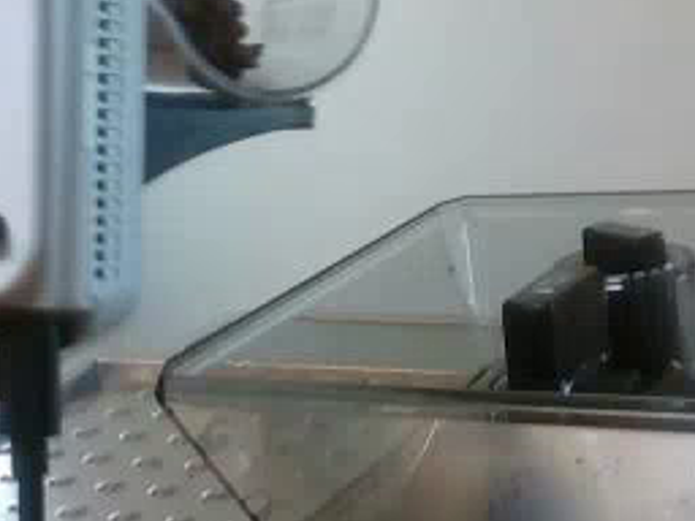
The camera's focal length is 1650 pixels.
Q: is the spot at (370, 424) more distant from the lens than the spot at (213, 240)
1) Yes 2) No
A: 2
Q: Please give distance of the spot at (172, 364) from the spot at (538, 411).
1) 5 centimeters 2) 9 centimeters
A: 2
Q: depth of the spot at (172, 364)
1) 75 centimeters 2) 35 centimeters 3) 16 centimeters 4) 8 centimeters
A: 2
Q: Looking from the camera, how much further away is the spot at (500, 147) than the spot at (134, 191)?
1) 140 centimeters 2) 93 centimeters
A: 2
